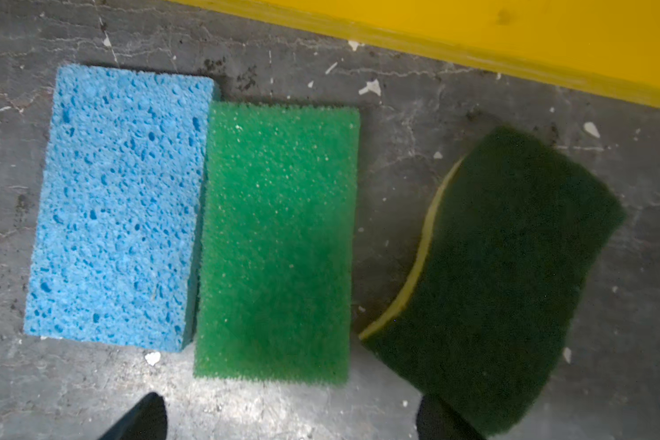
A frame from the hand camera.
The fingertips would draw level with the green sponge @ column 280, row 165 after a forward move of 69 mm.
The fingertips would draw level with the light blue sponge @ column 112, row 288 after a forward move of 52 mm.
Measured sideways from the fingers, the position of the light blue sponge @ column 112, row 288 is 82 mm left.
The sideways and vertical offset from the gripper's axis to the green sponge @ column 280, row 165 is 4 mm left and 55 mm up.
In the gripper's own frame, the light blue sponge @ column 112, row 288's up/down displacement from the approach line is 6 mm up.
